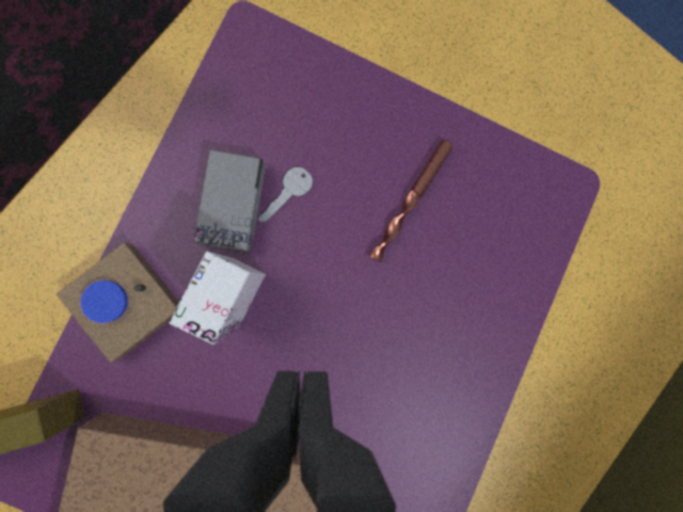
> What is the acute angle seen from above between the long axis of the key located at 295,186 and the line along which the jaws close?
47°.
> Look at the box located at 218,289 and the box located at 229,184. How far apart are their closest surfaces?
7 mm.
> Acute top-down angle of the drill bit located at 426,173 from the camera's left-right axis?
58°.
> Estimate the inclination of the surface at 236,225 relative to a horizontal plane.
0°.
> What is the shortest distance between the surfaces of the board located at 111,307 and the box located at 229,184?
42 mm.
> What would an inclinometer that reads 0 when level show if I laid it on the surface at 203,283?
0°.
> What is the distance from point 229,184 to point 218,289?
102 mm.
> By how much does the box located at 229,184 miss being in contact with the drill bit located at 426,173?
96 mm.
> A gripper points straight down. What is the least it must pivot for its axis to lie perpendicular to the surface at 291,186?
1°.
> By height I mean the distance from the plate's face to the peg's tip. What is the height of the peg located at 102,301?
6 mm.
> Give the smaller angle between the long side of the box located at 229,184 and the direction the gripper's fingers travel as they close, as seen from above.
81°.
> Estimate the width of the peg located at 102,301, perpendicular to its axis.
31 mm.
